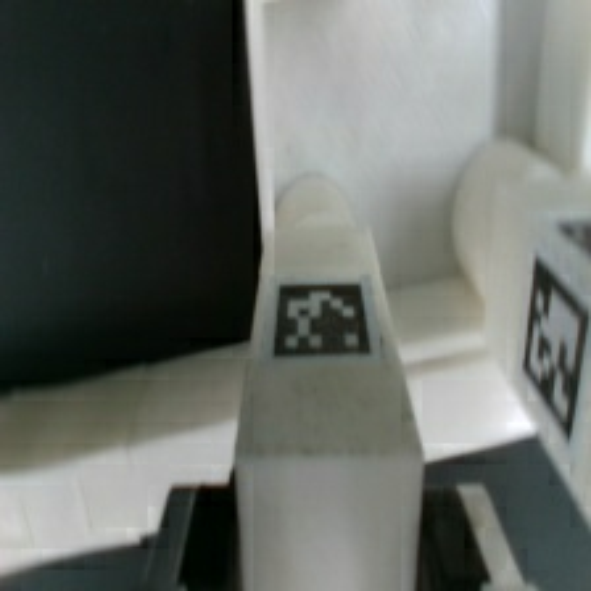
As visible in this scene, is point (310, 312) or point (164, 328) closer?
point (310, 312)

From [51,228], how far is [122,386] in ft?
0.130

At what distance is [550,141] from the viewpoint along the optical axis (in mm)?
137

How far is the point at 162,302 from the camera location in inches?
6.10

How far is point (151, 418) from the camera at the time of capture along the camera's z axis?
0.143 meters

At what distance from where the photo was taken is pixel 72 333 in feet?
0.509

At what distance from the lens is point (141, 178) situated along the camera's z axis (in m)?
0.144

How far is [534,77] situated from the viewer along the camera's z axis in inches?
5.70

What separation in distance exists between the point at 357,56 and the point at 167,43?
0.062 m

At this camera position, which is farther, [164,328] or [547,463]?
[547,463]

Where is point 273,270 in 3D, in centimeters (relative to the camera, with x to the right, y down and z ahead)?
(-0.6, -0.3, 9.9)

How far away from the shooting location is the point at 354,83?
0.142 meters

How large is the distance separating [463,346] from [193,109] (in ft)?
0.329

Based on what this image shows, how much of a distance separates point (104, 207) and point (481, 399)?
0.442 ft

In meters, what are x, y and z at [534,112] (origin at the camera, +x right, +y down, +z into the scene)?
(0.083, -0.036, 0.148)

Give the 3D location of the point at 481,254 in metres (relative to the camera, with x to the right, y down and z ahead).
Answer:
(0.060, -0.007, 0.138)

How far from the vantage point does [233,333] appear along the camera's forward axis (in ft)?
0.525

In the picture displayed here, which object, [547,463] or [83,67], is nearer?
[83,67]

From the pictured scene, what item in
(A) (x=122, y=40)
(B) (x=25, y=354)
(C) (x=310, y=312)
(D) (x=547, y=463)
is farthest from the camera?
(D) (x=547, y=463)

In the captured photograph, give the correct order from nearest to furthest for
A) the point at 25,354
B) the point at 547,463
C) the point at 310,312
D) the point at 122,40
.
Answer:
the point at 310,312 → the point at 122,40 → the point at 25,354 → the point at 547,463

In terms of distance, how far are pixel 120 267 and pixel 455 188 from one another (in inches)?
4.84

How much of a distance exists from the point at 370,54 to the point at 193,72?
5.9cm

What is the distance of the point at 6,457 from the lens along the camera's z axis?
0.140 m
